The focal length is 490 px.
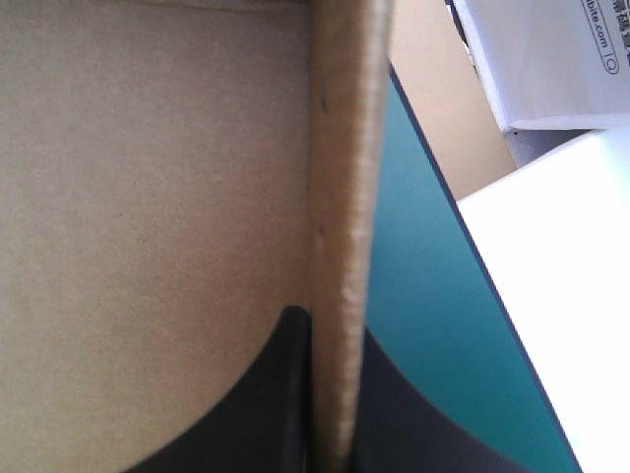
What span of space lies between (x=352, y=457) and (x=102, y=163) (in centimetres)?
10.8

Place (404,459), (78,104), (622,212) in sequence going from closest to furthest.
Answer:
1. (404,459)
2. (78,104)
3. (622,212)

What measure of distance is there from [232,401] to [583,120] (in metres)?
0.272

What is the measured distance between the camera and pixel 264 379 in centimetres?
8.5

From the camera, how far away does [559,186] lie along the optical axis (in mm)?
285

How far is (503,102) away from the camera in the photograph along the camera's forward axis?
330mm

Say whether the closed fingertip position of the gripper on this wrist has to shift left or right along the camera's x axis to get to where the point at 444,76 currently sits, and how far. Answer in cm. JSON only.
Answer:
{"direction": "right", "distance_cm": 8.6}

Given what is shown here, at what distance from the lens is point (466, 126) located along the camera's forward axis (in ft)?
1.082

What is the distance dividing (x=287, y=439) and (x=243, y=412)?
0.034 ft

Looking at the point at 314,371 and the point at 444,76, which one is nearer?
the point at 314,371

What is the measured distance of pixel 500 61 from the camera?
316 mm

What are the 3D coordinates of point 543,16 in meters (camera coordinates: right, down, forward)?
(0.126, -0.108, 0.270)

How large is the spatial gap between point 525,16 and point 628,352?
213 millimetres

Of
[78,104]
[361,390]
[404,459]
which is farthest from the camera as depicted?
[78,104]

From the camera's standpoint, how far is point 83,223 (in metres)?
0.140

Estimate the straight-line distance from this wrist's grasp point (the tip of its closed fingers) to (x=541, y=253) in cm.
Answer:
21.2

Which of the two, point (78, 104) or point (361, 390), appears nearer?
point (361, 390)

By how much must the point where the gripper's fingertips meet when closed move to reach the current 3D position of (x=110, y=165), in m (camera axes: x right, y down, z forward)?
(-0.058, -0.046, 0.015)

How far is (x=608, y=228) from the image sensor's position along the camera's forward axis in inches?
11.45

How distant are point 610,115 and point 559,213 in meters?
0.060

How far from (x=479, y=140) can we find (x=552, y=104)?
0.052 m

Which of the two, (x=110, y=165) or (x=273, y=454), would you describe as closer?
(x=273, y=454)

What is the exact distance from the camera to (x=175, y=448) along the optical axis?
6.5cm

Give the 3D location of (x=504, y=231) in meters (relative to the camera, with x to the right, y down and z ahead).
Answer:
(0.111, 0.010, 0.283)

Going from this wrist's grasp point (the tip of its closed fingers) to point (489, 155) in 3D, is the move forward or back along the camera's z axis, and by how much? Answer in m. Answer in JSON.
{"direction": "forward", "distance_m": 0.211}

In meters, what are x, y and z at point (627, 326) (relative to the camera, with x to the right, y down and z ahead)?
(0.192, 0.069, 0.300)

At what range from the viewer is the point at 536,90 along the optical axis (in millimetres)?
298
